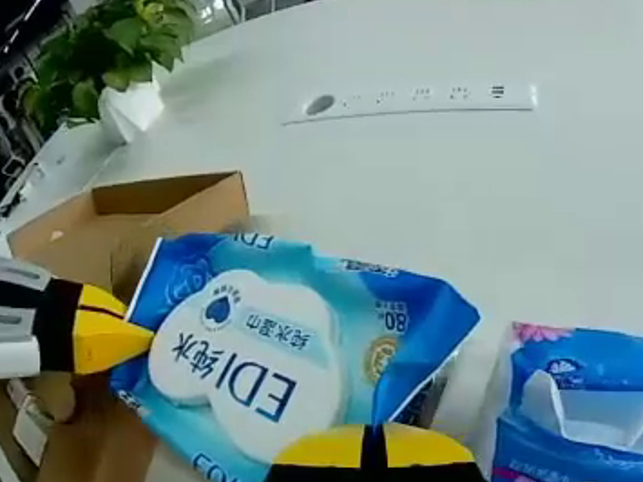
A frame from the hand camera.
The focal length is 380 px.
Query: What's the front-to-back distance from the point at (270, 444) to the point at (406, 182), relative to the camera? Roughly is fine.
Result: Roughly 7 inches
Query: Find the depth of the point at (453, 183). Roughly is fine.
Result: Roughly 11 inches
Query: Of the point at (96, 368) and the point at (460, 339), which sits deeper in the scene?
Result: The point at (96, 368)
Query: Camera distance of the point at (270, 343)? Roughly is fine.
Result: Roughly 6 inches
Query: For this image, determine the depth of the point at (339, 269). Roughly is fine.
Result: Roughly 6 inches
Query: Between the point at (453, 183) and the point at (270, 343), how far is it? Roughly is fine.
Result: Roughly 8 inches
